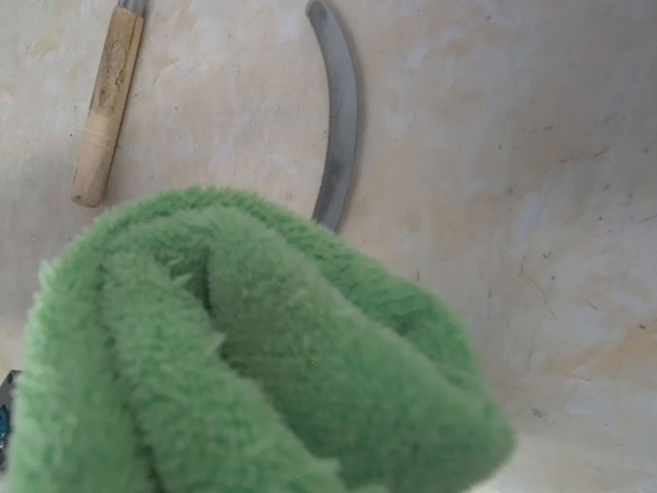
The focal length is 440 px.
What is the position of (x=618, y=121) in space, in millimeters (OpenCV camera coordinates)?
(99, -41, 189)

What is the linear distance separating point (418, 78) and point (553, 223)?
0.079 m

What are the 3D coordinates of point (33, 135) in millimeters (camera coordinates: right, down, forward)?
(-264, -93, 348)

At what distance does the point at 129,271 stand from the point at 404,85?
183 mm

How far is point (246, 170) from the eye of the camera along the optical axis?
255mm

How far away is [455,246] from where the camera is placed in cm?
21.2

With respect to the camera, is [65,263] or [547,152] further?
[547,152]

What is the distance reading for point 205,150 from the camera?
268 millimetres

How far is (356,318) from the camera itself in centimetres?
6.8

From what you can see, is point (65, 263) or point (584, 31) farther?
point (584, 31)

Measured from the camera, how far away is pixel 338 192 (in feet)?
0.763

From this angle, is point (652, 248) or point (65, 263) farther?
point (652, 248)

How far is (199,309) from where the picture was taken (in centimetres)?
6.2

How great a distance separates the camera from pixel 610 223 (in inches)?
7.50

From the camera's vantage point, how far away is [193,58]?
268 mm

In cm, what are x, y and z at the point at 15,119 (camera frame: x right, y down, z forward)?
(-29.0, -11.1, 35.9)

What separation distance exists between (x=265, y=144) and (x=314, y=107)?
0.112 ft

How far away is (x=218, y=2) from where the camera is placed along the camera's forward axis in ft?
0.848

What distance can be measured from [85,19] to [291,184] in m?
0.220

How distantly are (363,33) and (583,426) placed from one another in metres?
0.182

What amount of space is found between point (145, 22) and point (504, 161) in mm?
237
